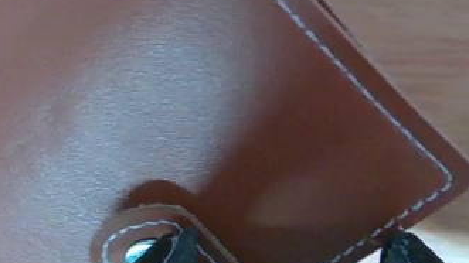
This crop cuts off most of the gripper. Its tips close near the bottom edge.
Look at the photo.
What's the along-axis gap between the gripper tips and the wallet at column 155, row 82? 0.7 centimetres.
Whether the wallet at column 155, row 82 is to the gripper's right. No.
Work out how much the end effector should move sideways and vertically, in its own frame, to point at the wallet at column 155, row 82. 2.1 centimetres left and 3.1 centimetres up.
